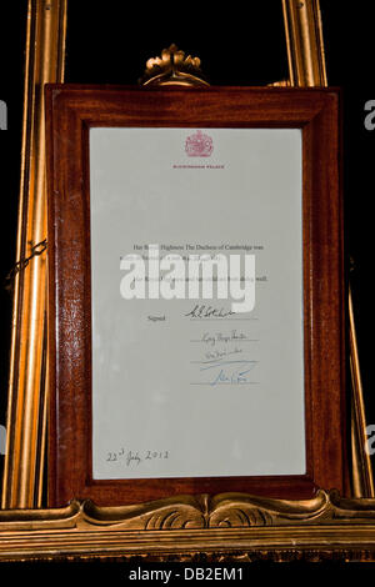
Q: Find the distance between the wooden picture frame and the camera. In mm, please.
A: About 893 mm from the camera.
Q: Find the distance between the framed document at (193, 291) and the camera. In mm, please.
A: About 905 mm from the camera.
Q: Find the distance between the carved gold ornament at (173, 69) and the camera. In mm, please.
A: About 951 mm from the camera.
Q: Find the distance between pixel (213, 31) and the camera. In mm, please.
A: About 995 mm from the camera.
